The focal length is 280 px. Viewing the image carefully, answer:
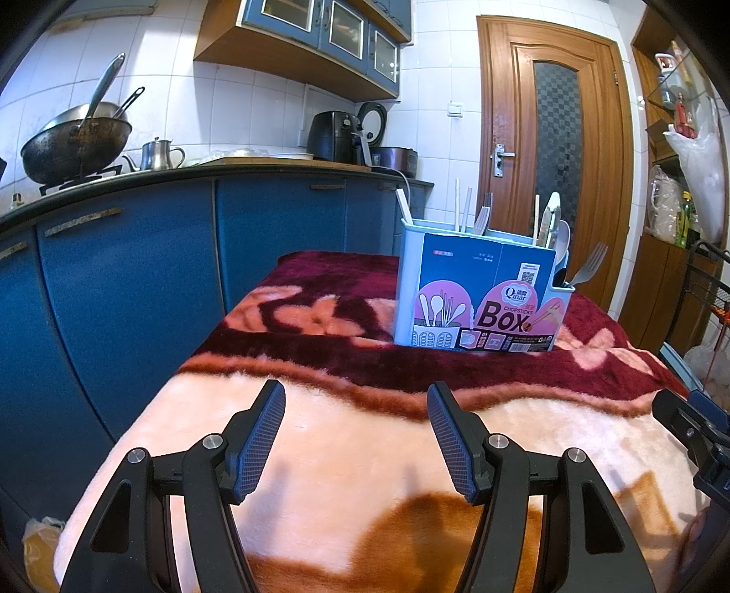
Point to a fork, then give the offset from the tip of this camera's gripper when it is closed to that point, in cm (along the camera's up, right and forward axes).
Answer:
(591, 267), offset (8.2, 24.5, 8.8)

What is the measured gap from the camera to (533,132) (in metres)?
0.98

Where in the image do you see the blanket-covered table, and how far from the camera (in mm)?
(347,456), 146 mm

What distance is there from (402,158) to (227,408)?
1.39 m

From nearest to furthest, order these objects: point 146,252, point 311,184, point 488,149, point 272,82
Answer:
point 146,252 < point 311,184 < point 272,82 < point 488,149

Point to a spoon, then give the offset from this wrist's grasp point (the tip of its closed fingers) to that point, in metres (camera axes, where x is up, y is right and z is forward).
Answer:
[562, 237], offset (0.118, 0.230, 0.118)

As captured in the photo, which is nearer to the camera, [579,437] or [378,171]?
[579,437]

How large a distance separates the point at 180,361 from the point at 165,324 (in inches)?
3.83

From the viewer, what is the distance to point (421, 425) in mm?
168

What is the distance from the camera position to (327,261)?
19.80 inches

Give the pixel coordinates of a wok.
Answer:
(75, 142)

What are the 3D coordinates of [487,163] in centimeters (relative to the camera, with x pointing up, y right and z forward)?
(76.2, 66.0, 118.6)

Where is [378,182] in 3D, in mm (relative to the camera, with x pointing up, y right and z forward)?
(495, 76, 993)

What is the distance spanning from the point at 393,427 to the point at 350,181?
2.783 ft

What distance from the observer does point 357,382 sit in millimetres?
207

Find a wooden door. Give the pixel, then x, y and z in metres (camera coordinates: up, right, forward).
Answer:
(555, 151), at (0.798, 0.972, 0.971)

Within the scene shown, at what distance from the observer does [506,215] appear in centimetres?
123.9

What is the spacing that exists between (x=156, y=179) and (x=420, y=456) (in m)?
0.54

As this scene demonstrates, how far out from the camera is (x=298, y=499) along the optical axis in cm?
11.8

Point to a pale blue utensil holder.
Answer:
[479,292]

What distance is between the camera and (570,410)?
169 mm

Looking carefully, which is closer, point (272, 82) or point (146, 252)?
point (146, 252)

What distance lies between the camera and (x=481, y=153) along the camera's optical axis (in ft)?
3.89
